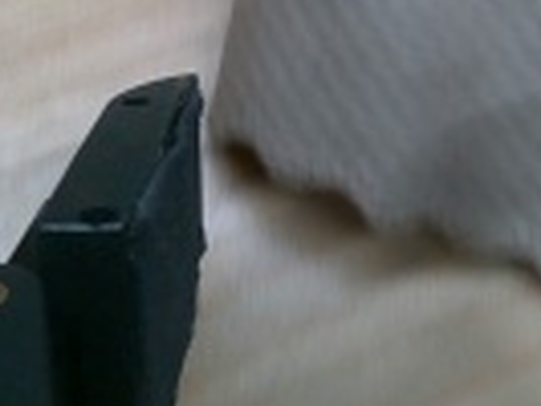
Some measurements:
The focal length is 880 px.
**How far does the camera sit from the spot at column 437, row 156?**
roughly 115 mm

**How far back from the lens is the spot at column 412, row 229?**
roughly 122 mm

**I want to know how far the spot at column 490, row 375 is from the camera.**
roughly 115 mm

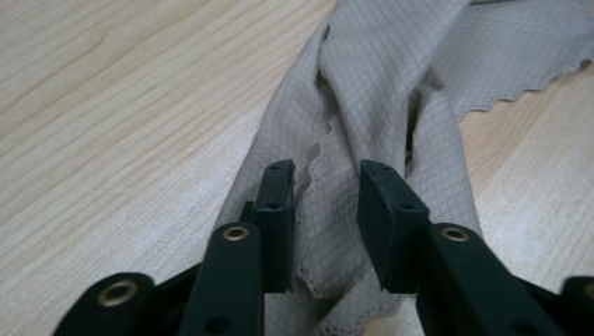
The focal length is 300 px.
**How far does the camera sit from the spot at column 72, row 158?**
roughly 123 mm

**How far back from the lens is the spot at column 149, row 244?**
roughly 108 mm

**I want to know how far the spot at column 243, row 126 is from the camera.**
roughly 127 mm

